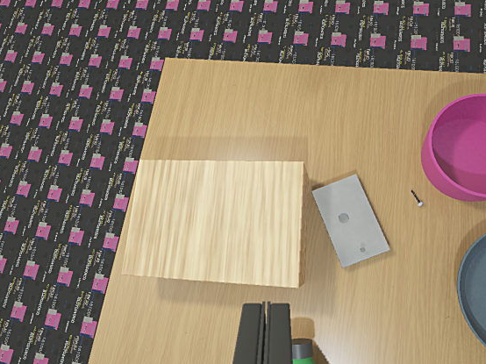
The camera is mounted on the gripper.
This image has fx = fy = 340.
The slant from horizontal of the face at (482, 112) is 84°.
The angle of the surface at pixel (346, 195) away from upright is 90°.
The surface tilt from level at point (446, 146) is 0°.
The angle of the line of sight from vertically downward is 19°.
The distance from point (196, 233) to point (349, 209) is 0.17 m.
